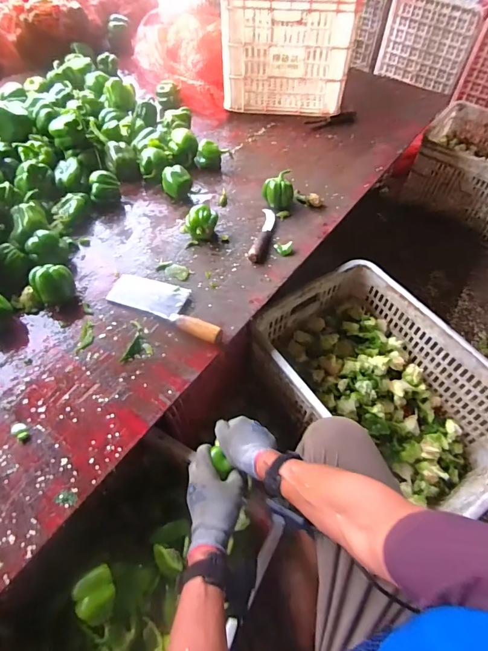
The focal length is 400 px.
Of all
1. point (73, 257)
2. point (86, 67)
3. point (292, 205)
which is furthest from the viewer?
point (86, 67)

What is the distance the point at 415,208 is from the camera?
4.808 ft

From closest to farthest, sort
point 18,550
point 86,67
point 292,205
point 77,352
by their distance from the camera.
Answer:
point 18,550
point 77,352
point 292,205
point 86,67

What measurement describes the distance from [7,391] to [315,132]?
1.072 meters

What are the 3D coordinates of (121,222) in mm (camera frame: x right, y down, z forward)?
(-288, -243, 936)

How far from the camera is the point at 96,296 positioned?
79.9 centimetres

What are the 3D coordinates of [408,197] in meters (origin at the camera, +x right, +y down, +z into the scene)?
(0.610, -0.476, 1.471)

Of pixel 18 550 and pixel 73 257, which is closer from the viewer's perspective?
pixel 18 550

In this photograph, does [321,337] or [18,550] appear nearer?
[18,550]

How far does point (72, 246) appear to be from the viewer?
2.870 ft

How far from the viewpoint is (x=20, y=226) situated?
807mm

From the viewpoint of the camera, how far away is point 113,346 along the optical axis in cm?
73.5

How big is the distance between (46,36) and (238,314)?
119.2 centimetres

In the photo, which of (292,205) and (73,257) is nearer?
(73,257)

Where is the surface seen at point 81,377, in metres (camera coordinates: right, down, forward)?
(-0.283, 0.090, 0.693)

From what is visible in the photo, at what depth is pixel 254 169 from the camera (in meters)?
1.252

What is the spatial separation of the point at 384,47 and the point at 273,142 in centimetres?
86.7

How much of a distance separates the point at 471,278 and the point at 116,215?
1127mm

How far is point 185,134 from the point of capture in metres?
0.981

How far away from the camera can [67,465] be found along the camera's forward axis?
61.1cm

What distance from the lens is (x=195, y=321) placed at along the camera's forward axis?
0.725 m

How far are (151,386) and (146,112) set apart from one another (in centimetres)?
83.1

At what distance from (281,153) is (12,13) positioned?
0.918m
